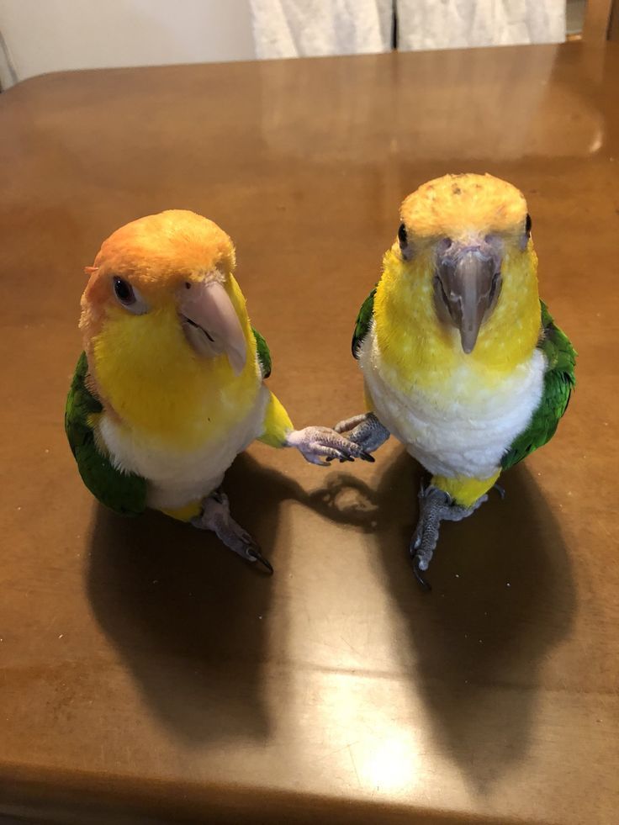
The parrot @ (x=459, y=348) sits 34.1cm from the camera.
The range from the camera to the point at (x=470, y=556) is 41.2cm.
As far as I can tell, the point at (x=596, y=579) is 40.0cm from the camera.
The Euclidean distance from the parrot @ (x=459, y=348) to the point at (x=598, y=709) measures 15.2cm.
Measured point to point, the point at (x=470, y=556) and the point at (x=596, y=579) are 5.4cm apart.
